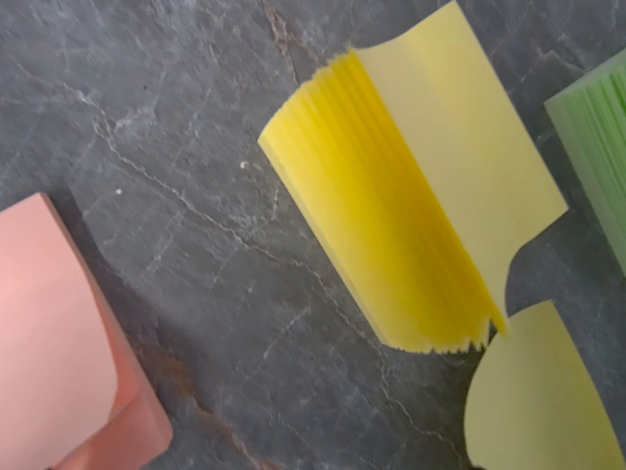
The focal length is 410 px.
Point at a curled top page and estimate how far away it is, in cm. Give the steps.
Location: (539, 433)
Opposite edges: (472, 462), (602, 405)
Size in pixels = √((602 - 472)² + (462 - 405)²) = 142 px
Physical size ≈ 4.9 cm
Depth = focal length × physical size / size in pixels = 410 × 4.9 / 142 = 14.1 cm
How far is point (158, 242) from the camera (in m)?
0.128
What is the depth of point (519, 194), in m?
0.138
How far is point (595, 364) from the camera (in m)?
0.154
